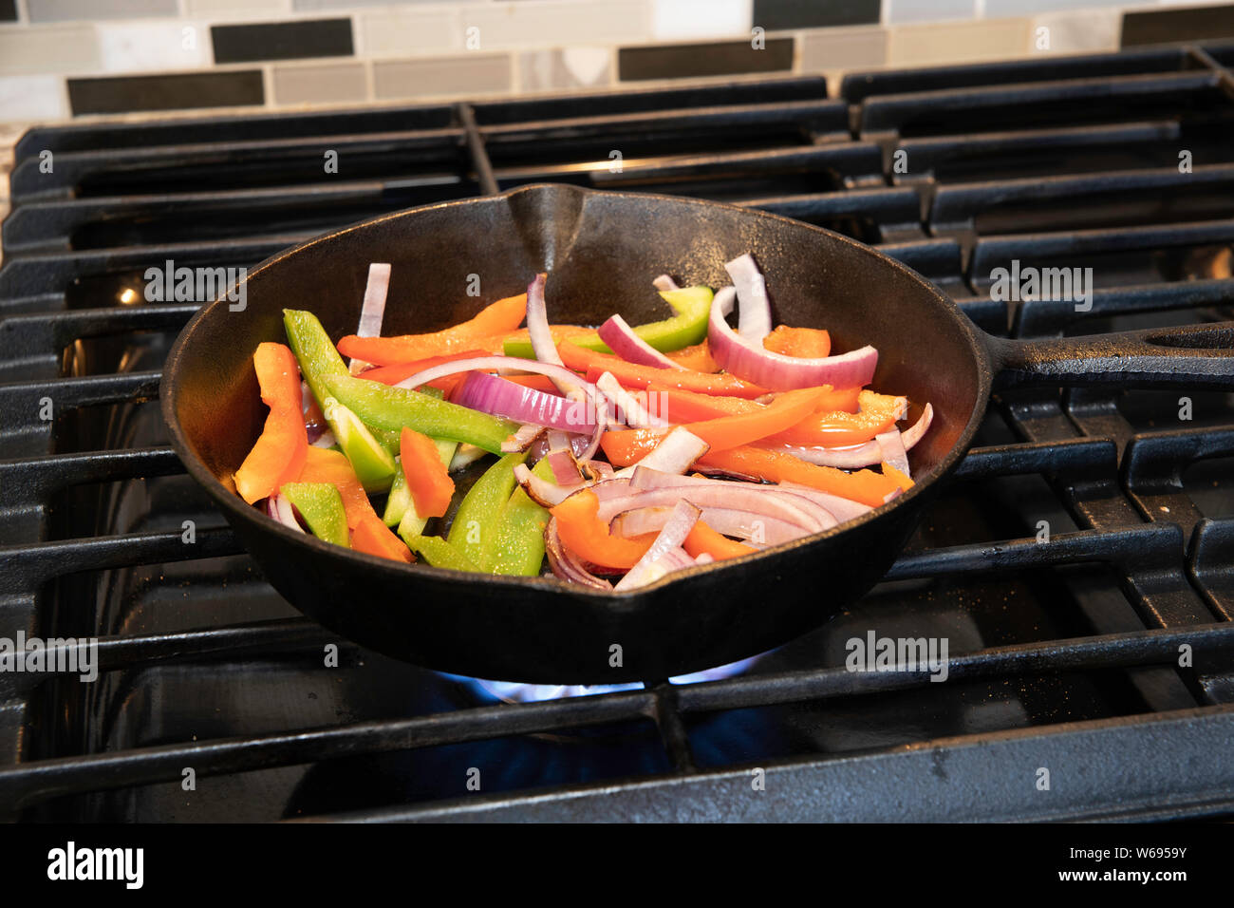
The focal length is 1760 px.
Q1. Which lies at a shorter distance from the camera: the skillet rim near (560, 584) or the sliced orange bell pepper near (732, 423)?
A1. the skillet rim

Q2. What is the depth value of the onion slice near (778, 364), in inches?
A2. approximately 24.1 in

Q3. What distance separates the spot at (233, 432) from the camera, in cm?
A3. approximately 58.0 cm

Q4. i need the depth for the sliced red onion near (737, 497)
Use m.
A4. approximately 0.547 m

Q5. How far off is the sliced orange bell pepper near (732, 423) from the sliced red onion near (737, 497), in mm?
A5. approximately 39 mm

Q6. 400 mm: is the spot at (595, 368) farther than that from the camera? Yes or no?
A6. yes

